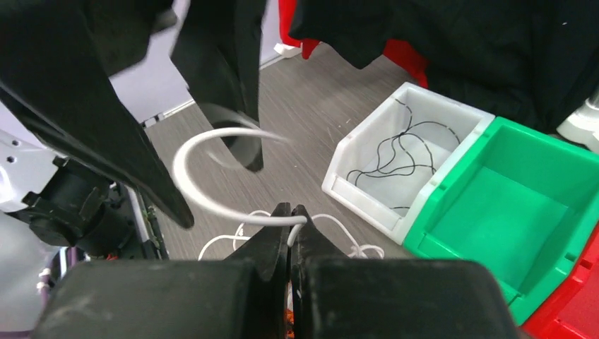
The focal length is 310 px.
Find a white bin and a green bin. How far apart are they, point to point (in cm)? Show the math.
White bin: at (400, 192), depth ≈ 40.1 cm
Green bin: at (508, 217), depth ≈ 35.5 cm
Gap in the image plane ≈ 11.5 cm
Depth gap = 40.1 - 35.5 = 4.6 cm
Straight-line distance = √(gap in the image plane² + depth gap²) = √(11.5² + 4.6²) = 12.4 cm
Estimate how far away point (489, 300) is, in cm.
3.1
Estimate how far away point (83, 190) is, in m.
0.34
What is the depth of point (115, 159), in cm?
10.1
